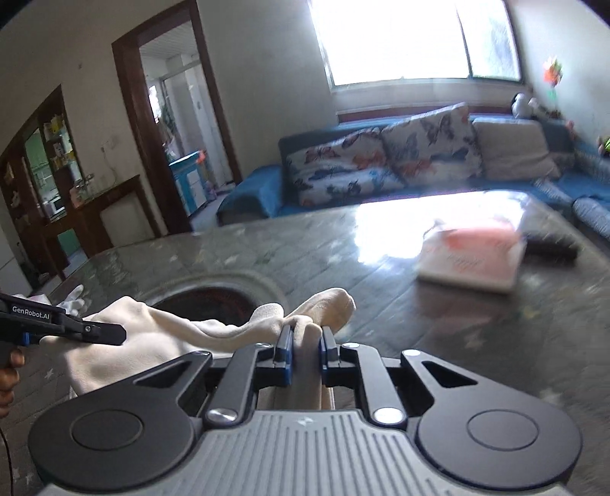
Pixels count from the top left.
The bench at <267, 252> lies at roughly 1.5 ft from the camera.
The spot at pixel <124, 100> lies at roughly 5.7 ft from the camera.
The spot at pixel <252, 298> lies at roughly 1.2 ft from the camera.
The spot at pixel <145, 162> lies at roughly 6.7 ft from the camera.
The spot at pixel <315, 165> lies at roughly 5.4 ft from the camera.
